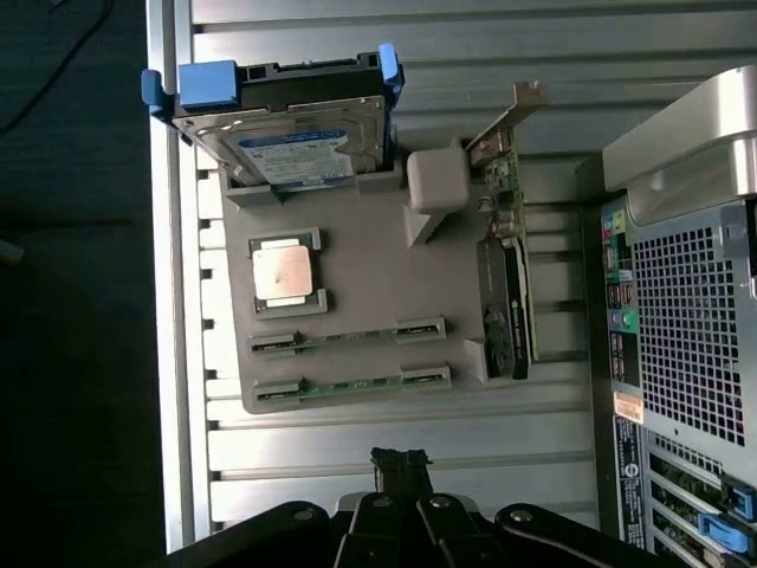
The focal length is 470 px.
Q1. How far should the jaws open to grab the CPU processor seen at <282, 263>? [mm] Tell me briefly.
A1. My estimate is 43mm.

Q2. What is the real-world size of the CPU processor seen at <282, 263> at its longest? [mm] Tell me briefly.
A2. Estimated 62mm.

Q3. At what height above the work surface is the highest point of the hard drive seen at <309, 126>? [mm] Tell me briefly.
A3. Its top is 162mm up.

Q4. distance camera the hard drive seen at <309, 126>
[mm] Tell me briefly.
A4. 239mm.

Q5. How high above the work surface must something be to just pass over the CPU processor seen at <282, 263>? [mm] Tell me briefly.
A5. Its top is 21mm up.

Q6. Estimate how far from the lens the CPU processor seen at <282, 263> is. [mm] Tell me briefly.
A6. Roughly 349mm.

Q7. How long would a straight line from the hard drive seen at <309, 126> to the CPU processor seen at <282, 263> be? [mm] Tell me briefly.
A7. I get 132mm.

